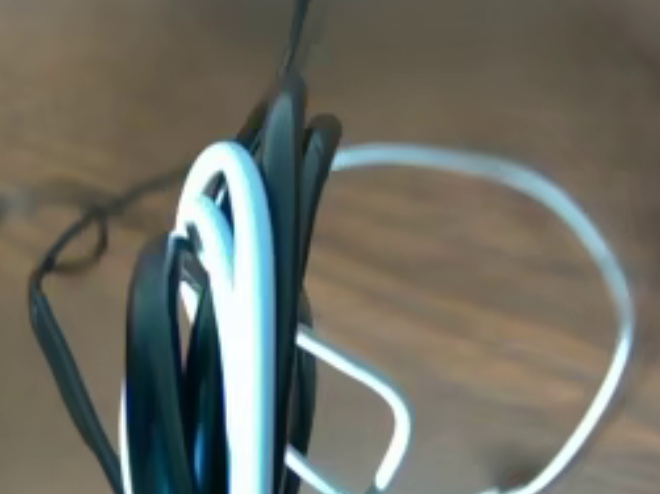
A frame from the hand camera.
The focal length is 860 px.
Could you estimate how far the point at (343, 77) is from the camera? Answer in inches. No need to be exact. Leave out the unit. 15
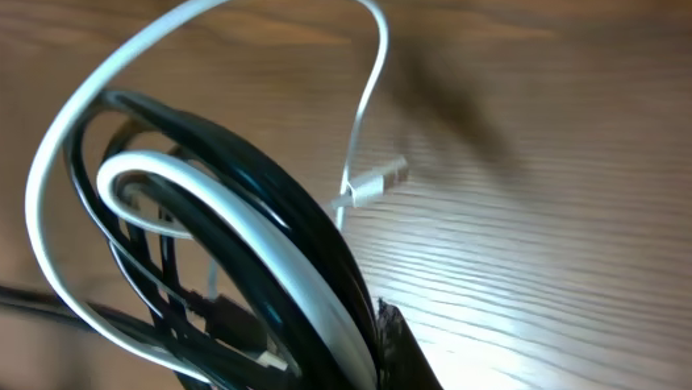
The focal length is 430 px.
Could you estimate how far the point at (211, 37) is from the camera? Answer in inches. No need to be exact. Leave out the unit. 11
